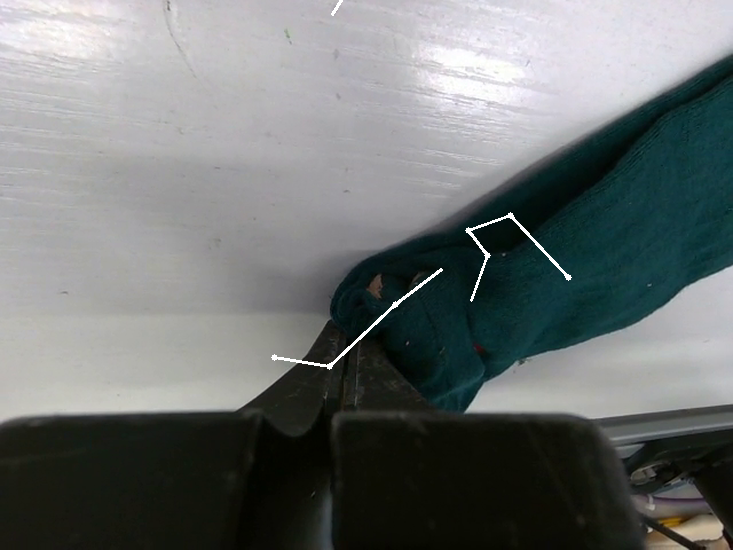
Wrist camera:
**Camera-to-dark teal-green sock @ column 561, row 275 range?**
roughly 144 millimeters

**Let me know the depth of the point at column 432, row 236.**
roughly 137 millimeters

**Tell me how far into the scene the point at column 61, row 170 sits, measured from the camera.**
roughly 98 millimeters

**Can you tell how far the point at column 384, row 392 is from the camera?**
roughly 86 millimeters

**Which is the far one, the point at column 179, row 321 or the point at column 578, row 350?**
the point at column 578, row 350

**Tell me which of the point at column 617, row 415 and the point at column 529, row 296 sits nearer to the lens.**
the point at column 529, row 296

